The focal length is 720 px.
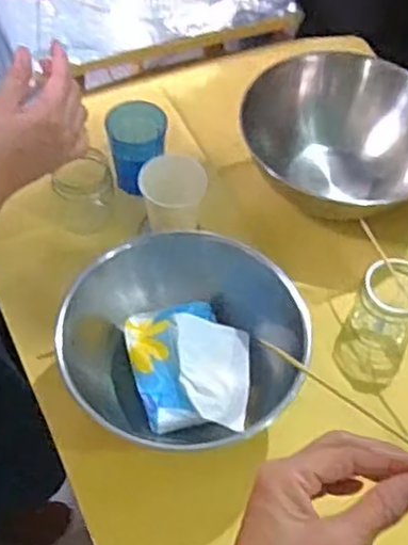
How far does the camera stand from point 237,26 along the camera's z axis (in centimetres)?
101.2

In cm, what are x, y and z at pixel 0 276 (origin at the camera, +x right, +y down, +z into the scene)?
(-22.7, 0.6, 79.7)

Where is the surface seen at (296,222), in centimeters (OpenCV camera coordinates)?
(11.0, -5.7, 87.1)

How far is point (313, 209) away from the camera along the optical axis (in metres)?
0.862

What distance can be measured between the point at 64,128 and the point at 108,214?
22.1cm

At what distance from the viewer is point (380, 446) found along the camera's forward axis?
1.209 ft

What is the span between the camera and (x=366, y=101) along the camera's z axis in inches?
33.91

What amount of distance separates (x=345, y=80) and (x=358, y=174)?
11.4 centimetres

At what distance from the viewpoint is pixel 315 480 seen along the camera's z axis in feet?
1.169

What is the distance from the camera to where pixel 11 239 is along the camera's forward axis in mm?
806

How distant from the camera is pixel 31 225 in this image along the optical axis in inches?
32.11

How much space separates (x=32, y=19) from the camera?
1.035 meters

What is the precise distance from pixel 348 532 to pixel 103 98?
2.433 feet

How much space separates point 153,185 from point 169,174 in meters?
0.021

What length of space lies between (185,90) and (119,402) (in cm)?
45.8

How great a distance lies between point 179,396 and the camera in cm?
67.7

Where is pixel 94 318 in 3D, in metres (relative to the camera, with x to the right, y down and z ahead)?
(-0.109, 0.047, 0.709)
